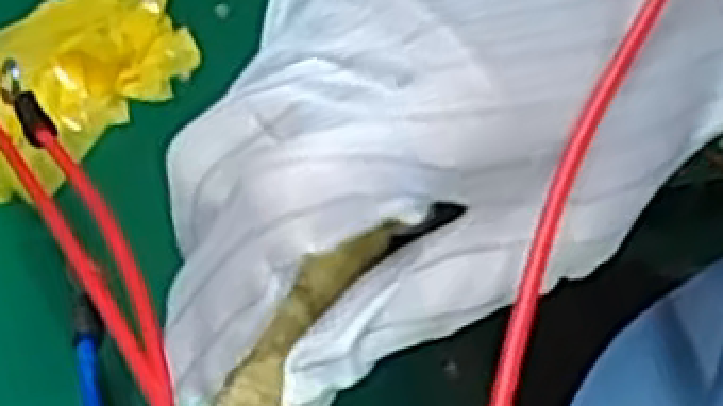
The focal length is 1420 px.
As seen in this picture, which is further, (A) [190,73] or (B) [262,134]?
(A) [190,73]

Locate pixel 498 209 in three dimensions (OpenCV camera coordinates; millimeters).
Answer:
(28, 1, 288)

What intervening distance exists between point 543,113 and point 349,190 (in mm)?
43

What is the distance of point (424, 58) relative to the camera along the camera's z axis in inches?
10.81

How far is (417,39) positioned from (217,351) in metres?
0.073

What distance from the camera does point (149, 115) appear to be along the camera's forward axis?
428mm

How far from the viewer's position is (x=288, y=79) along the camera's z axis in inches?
11.09

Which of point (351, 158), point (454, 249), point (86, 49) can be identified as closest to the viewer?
point (351, 158)

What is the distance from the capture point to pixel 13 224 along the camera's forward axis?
400 mm

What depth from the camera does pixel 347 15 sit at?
0.287m

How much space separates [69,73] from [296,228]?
0.589 ft

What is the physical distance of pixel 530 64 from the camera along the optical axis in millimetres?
279

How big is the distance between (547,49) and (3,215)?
0.187 m

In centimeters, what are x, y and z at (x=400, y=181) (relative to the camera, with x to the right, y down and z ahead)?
(0.7, -0.4, 26.7)

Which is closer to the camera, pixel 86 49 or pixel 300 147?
pixel 300 147

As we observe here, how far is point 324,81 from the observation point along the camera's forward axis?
0.909 ft

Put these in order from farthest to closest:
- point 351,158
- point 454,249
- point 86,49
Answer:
1. point 86,49
2. point 454,249
3. point 351,158

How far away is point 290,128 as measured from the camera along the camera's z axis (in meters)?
0.271

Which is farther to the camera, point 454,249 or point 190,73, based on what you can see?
point 190,73

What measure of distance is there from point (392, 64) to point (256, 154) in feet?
0.104

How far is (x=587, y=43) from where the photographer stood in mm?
286

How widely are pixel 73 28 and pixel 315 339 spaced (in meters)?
0.181

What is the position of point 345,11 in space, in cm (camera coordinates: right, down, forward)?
(-0.3, -3.9, 28.8)
